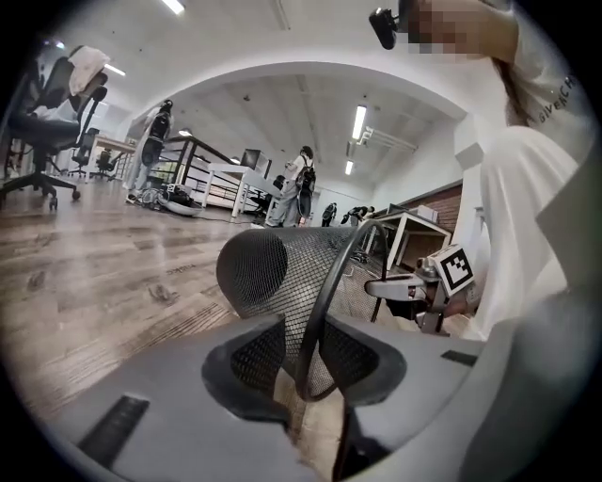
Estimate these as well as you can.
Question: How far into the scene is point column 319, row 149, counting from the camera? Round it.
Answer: 5.1 metres, roughly.

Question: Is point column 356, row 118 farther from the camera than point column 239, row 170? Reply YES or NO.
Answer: YES

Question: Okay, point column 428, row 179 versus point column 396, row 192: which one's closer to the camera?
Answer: Point column 428, row 179 is closest.

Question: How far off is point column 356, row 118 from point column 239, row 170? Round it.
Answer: About 2.8 metres, straight-line.

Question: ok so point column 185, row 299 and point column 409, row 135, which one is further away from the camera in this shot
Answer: Point column 409, row 135, it's more distant.

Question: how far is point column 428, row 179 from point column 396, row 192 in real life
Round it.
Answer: My estimate is 1.5 metres.

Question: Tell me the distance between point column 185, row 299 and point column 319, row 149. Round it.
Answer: Roughly 6.3 metres in a straight line.

